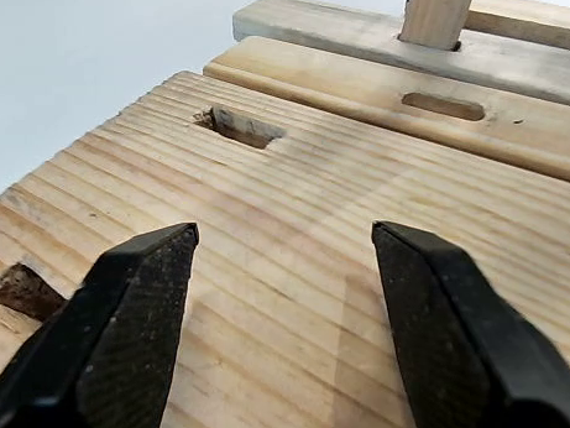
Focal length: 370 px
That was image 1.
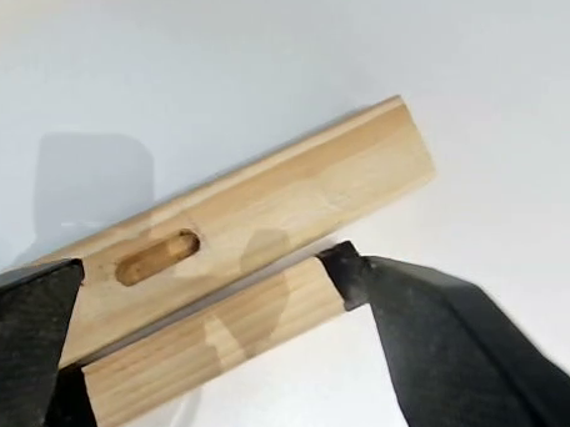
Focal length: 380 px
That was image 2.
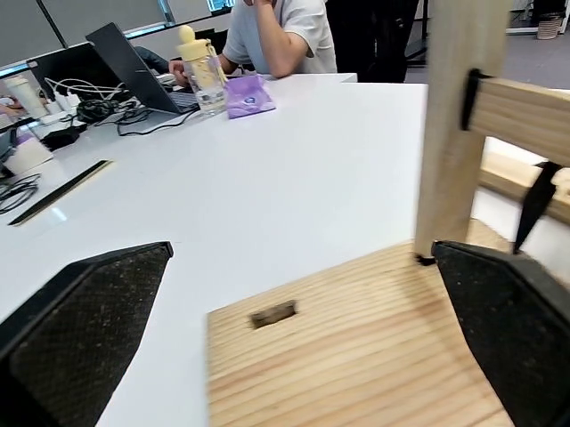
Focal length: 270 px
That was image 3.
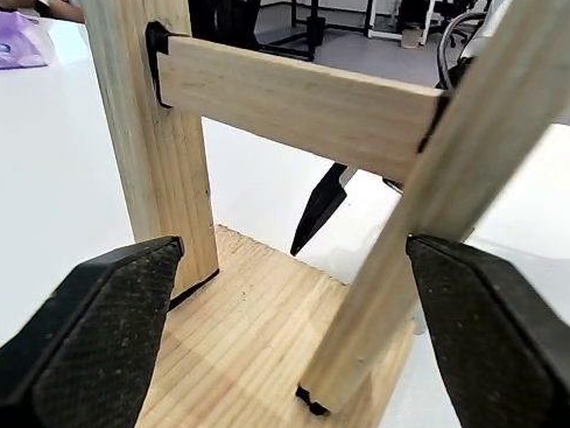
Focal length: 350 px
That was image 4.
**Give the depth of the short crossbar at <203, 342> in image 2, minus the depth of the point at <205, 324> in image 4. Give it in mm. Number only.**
-76

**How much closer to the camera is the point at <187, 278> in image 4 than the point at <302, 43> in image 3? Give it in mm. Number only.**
633

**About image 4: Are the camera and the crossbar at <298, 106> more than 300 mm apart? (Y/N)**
N

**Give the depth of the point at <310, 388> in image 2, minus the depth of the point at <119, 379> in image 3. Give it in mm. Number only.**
73

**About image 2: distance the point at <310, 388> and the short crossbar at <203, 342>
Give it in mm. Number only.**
51

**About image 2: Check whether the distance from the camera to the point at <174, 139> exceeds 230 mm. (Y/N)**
N

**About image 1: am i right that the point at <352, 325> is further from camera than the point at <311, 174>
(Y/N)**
N

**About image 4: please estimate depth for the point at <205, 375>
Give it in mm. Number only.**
172

